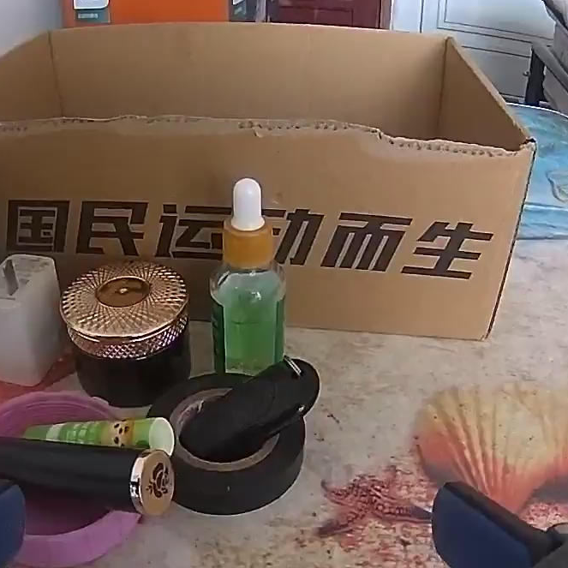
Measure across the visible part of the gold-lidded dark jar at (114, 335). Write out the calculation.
Actual size ≈ 5.2 cm
Edge pixels: (70, 340), (187, 327)
Apparent size = sqrt((187 - 70)^2 + (340 - 327)^2) = 118 px
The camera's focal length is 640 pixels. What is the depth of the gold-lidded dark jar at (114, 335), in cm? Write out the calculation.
Depth = focal length * actual size / apparent size = 640 * 5.2 / 118 = 28.2 cm
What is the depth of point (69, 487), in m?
0.213
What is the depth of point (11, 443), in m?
0.236
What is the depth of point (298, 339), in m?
0.328
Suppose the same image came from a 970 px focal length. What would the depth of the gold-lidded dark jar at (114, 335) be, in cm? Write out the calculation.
Depth = focal length * actual size / apparent size = 970 * 5.2 / 118 = 42.7 cm
